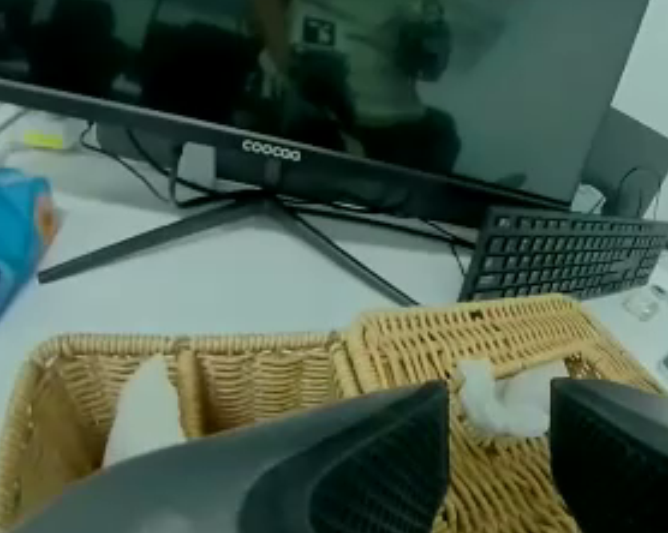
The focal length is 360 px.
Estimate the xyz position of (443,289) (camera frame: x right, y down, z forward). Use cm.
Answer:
(11.1, 2.6, 37.3)

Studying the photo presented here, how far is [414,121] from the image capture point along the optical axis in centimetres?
28.0

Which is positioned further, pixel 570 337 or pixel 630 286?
pixel 630 286

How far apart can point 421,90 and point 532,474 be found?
27.1cm

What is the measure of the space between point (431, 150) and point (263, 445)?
265 millimetres

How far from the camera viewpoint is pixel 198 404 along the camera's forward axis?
5.86 inches

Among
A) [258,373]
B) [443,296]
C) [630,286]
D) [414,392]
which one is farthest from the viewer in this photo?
[630,286]

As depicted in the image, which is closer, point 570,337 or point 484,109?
point 570,337

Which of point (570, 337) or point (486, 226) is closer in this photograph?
point (570, 337)

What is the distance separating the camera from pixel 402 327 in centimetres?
18.1

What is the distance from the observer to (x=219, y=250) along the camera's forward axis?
0.351 meters

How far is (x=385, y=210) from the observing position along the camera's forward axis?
452 millimetres

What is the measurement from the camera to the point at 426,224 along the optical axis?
480mm

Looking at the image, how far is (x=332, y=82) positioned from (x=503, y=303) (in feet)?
0.668

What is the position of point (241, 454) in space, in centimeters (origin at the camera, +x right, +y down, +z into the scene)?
(-2.4, 4.5, 9.0)

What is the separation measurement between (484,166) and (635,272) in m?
0.361

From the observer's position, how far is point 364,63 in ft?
0.838

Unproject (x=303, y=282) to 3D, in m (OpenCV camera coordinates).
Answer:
(-0.027, 0.014, 0.341)

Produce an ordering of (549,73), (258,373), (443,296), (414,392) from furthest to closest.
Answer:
(443,296), (549,73), (258,373), (414,392)

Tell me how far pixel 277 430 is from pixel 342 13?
263mm

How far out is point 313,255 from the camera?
1.224ft

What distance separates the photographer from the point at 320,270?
1.174ft

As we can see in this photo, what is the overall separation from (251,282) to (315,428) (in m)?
0.236
